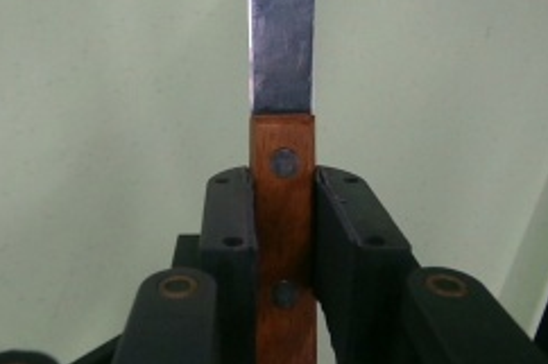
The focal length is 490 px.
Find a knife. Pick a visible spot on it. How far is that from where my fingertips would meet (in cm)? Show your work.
Where the fingertips would meet: at (284, 207), depth ≈ 11.4 cm
Knife: at (286, 111), depth ≈ 9.8 cm
Ahead = object depth − fingertip depth = 9.8 − 11.4 = -1.6 cm
Right of the fingertips ≈ -0.1 cm
Down from the fingertips ≈ -2.0 cm
Total distance = √(ahead² + right² + down²) = √((-1.6)² + (-0.1)² + (-2.0)²) = 2.6 cm
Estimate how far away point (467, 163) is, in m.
0.191
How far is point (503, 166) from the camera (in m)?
0.196
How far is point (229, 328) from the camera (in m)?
0.069
